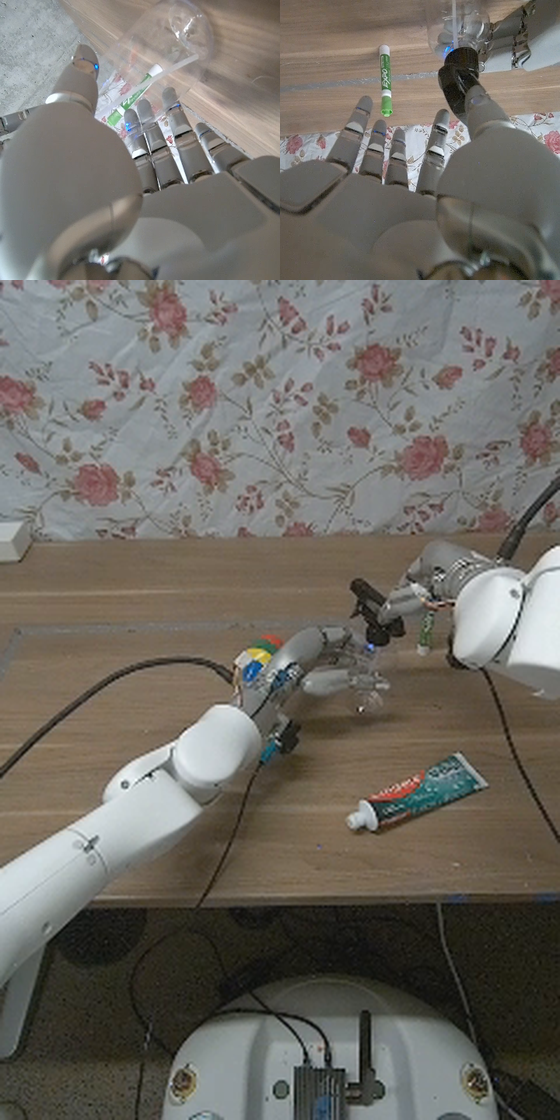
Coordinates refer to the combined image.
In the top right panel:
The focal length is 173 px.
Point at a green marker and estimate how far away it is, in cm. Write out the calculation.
Pixel: (385, 82)
Edges: (385, 45), (386, 117)
Span in the image = sqrt((386 - 385)^2 + (117 - 45)^2) = 72 px
Physical span: about 12.2 cm
Distance = focal length * physical span / span in the image = 173 * 12.2 / 72 = 29.3 cm
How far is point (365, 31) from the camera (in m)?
0.273
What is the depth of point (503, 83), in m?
0.447
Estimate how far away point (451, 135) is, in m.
0.639
